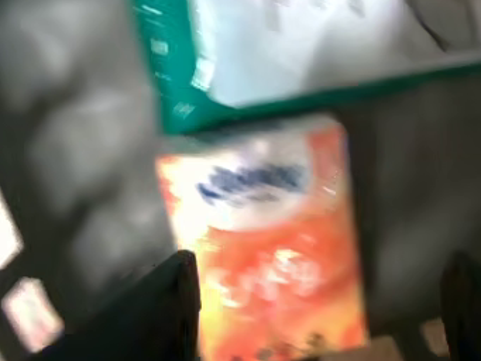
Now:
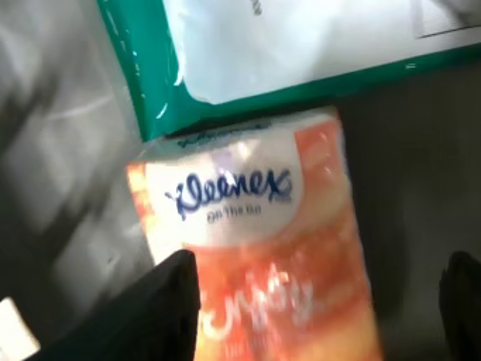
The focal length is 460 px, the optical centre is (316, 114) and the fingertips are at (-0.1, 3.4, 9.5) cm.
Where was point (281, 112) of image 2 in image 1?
[286, 115]
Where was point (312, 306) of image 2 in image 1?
[314, 282]
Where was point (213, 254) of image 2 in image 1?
[234, 236]
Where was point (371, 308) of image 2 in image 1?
[362, 284]
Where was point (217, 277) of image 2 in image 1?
[236, 256]
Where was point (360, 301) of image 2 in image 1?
[353, 278]
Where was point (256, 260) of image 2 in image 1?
[270, 241]
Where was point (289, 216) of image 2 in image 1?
[300, 205]
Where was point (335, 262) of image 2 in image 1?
[334, 245]
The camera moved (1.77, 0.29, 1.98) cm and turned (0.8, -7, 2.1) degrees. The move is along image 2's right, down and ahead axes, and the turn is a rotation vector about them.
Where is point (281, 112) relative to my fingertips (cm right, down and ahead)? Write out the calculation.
Match in image 1: (286, 115)
Lens distortion: small
Without the rotation = (286, 115) rotated by (-0.8, 7, -2.1) degrees = (342, 121)
Disparity in x = 342 - 281 = 61 px
Pixels from centre = 342 - 316 = 26 px
Depth = (focal length * move right - pixels from centre * move ahead) / disparity = (460 * 1.77 - 26 * 1.98) / 61 = (814.2 - 51.48) / 61 = 762.72 / 61 = 12.5 cm
Right of the camera = (x - centre x) * depth / focal length = (281 - 316) * 12.5 / 460 = -1.0 cm
Down from the camera = (y - centre y) * depth / focal length = (112 - 114) * 12.5 / 460 = -0.1 cm
Offset = (right, down, depth) - fingertips = (-1.0, -0.1, 12.5) - (-0.1, 3.4, 9.5) = (-0.9, -3.5, 3.0) cm
Between the fingers? no
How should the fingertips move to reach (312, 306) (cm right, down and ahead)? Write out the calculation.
Match in image 1: (314, 282)
Lens distortion: small
Without the rotation = (314, 282) rotated by (-0.8, 7, -2.1) degrees = (377, 290)
Disparity in x = 377 - 312 = 65 px
Pixels from centre = 377 - 316 = 61 px
Depth = (focal length * move right - pixels from centre * move ahead) / disparity = (460 * 1.77 - 61 * 1.98) / 65 = (814.2 - 120.78) / 65 = 693.42 / 65 = 10.7 cm
Right of the camera = (x - centre x) * depth / focal length = (312 - 316) * 10.7 / 460 = -0.1 cm
Down from the camera = (y - centre y) * depth / focal length = (306 - 114) * 10.7 / 460 = 4.5 cm
Offset = (right, down, depth) - fingertips = (-0.1, 4.5, 10.7) - (-0.1, 3.4, 9.5) = (0.0, 1.1, 1.2) cm
Between the fingers? maybe
